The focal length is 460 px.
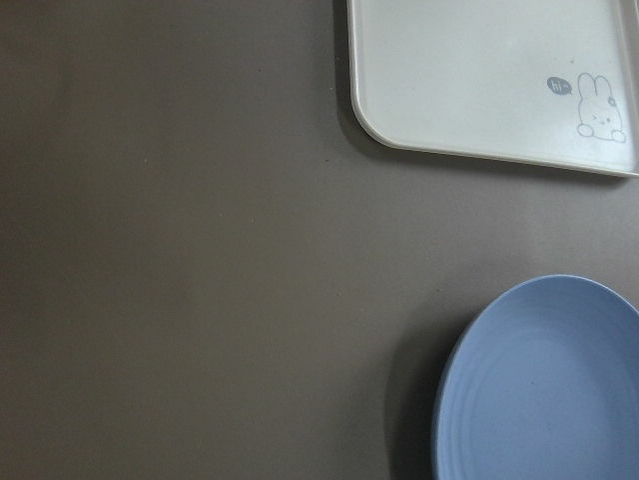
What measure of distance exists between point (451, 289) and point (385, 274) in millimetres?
53

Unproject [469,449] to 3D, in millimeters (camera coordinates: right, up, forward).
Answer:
(98, -134, 302)

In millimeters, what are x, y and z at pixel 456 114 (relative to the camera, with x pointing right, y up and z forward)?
(104, 98, 354)

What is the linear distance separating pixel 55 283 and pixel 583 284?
338 mm

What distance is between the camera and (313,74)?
0.317 metres

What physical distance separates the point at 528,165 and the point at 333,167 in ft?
0.564

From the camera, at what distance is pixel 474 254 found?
33.9 centimetres

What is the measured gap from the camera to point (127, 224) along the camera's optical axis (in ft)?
0.844

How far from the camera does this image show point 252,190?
287 mm

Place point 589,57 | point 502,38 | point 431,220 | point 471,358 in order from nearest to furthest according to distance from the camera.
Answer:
1. point 471,358
2. point 431,220
3. point 502,38
4. point 589,57

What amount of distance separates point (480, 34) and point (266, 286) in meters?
0.274

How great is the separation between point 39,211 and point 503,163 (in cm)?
32.0

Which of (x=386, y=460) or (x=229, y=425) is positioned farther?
(x=386, y=460)

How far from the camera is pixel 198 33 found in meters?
0.293

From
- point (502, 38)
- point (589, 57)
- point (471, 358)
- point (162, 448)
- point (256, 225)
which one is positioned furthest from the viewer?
point (589, 57)

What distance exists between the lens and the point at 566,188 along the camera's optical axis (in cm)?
38.5

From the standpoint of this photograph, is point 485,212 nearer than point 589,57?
Yes

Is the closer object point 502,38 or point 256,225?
point 256,225

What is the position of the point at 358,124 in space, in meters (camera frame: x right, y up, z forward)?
(0.027, 0.082, 0.323)

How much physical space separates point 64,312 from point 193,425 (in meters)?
0.090

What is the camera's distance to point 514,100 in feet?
1.244

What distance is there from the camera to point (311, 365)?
0.920 feet

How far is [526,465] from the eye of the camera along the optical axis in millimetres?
317
